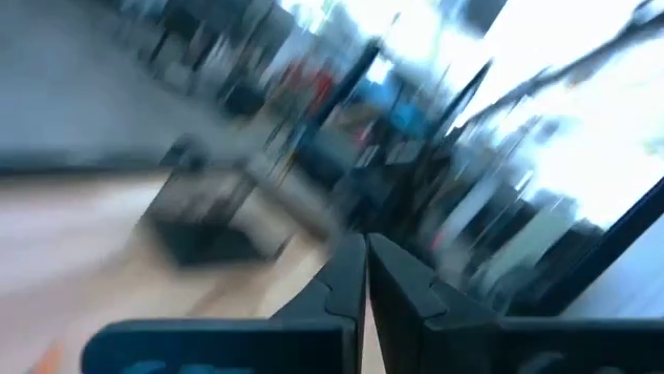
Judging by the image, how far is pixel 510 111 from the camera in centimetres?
321.7

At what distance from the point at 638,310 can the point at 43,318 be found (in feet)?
11.758

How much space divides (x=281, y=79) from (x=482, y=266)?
2.831 m

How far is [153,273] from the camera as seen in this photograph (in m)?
0.408

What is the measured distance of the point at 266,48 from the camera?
3.754 meters

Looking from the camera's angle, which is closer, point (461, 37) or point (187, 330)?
point (187, 330)

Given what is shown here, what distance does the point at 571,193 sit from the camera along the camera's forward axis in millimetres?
3086

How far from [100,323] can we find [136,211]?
20.7 cm

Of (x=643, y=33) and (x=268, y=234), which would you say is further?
(x=643, y=33)

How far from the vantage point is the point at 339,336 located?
0.035 metres

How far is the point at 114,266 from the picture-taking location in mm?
380

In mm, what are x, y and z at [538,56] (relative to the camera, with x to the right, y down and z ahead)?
(1880, -1188, 3050)

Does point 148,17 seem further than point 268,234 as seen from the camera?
Yes

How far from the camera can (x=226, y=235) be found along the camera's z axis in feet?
1.825

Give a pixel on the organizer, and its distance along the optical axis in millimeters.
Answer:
[208, 222], 545 millimeters

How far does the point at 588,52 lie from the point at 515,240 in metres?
1.682

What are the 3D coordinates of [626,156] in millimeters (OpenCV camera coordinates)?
(2650, -278, 2994)

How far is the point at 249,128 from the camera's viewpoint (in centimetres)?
387.0
